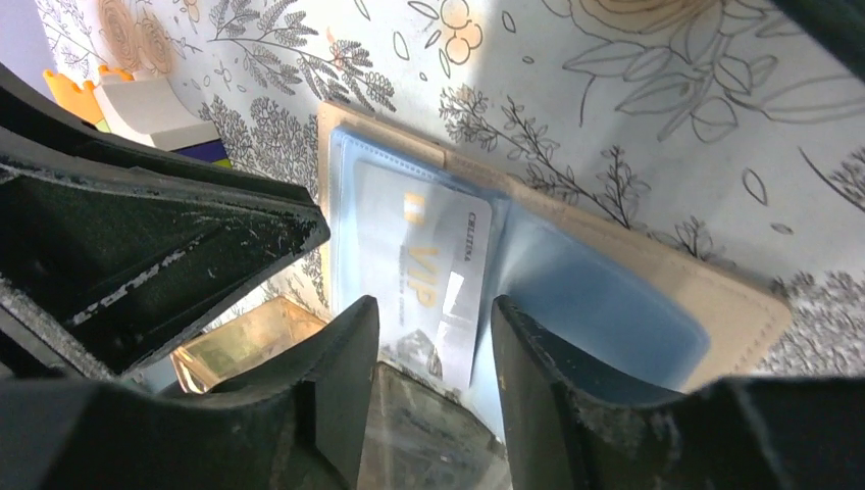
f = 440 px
Should a helper move the beige wallet at (743, 315) left or right, as seen here, to put it in line with the gripper? Answer: left
In the wrist camera image, does the beige wallet at (743, 315) need to be moved right or left to be at the pale VIP card at (424, 222)? Answer: left
Considering only the image's vertical axis, to reach the beige wallet at (743, 315), which way does the pale VIP card at (424, 222) need to move? Answer: down
